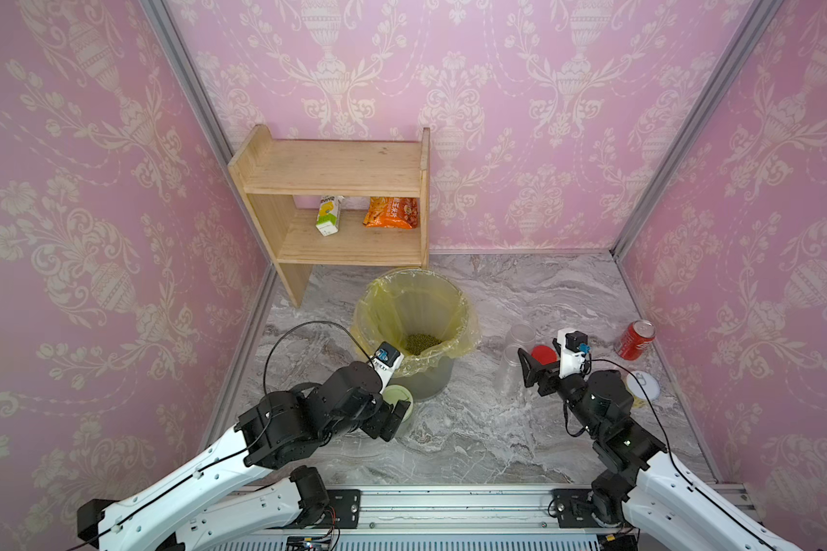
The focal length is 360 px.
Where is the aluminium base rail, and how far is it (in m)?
(454, 524), 0.744 m
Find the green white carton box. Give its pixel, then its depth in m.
(327, 222), 0.945 m
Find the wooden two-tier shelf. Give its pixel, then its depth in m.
(315, 202), 0.990 m
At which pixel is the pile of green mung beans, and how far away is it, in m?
(418, 342), 0.986 m
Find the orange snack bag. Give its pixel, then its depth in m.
(383, 212), 0.966 m
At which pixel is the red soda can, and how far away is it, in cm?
(638, 335), 90.1 cm
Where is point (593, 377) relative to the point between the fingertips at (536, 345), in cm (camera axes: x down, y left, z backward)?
2.4, -4.1, 18.3
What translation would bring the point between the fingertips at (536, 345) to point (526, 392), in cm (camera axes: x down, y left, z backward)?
14.1, -1.6, -13.1
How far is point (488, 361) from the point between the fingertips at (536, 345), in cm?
21.3
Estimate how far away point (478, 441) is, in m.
0.843
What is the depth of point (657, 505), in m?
0.606
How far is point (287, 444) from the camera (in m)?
0.429
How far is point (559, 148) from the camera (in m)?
0.967
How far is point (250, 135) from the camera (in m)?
0.797
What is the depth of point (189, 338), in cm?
84.2
